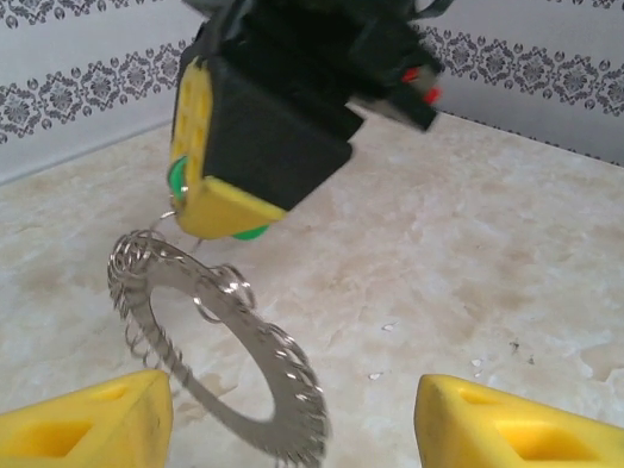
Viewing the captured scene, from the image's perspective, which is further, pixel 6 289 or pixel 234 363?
pixel 6 289

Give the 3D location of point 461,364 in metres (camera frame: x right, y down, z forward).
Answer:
(0.116, 0.102, 0.372)

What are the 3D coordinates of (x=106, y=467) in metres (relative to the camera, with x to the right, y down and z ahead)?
(-0.029, 0.032, 0.064)

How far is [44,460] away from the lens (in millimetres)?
60

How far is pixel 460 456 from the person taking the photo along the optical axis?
73mm

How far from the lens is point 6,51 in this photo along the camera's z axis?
0.551 m

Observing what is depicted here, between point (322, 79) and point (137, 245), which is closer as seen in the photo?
point (322, 79)

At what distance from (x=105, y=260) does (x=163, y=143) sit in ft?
0.846

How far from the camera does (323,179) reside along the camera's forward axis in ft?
0.561

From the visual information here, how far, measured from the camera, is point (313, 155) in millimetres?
165

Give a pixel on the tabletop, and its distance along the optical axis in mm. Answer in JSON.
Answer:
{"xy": [535, 257], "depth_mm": 477}

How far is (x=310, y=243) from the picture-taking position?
49.0 cm

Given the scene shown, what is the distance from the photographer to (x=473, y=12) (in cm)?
73.4

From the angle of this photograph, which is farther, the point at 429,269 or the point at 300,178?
the point at 429,269

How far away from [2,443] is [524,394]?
361mm

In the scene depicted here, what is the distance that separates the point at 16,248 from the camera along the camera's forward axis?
474mm

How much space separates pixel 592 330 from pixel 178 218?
1.226 ft

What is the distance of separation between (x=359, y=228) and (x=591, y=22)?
1.464 feet
